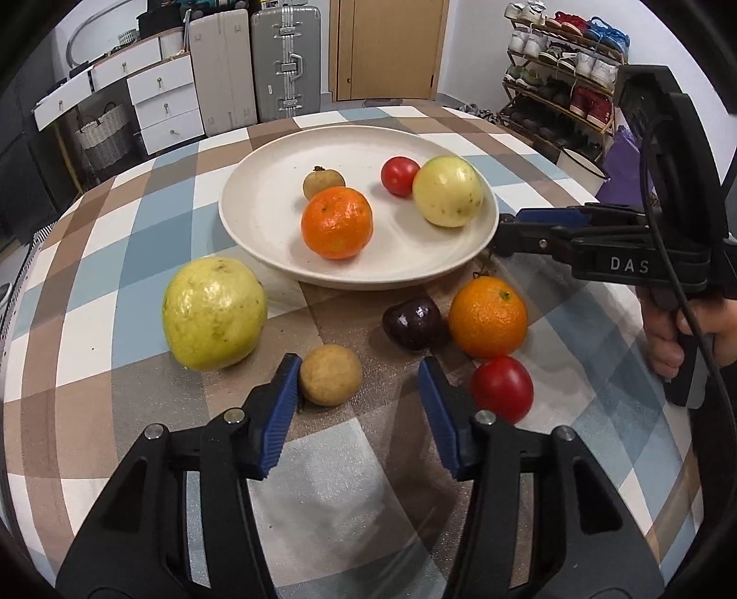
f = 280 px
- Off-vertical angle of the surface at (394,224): 89°
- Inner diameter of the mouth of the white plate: 19 centimetres
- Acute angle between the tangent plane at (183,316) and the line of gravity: 60°
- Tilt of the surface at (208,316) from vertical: 51°
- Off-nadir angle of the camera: 35°
